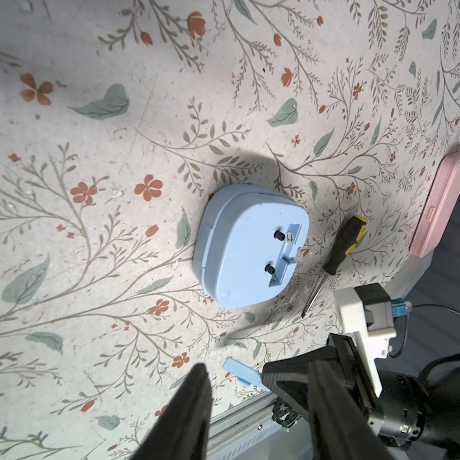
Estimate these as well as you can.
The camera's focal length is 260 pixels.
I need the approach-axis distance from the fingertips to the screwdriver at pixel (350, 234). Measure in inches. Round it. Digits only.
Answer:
9
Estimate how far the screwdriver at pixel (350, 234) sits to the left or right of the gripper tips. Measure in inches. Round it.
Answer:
right: 5
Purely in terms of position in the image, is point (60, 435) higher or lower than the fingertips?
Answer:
lower
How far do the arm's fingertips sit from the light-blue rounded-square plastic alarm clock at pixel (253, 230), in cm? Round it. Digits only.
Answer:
10
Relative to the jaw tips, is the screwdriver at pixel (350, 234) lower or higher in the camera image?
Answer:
higher
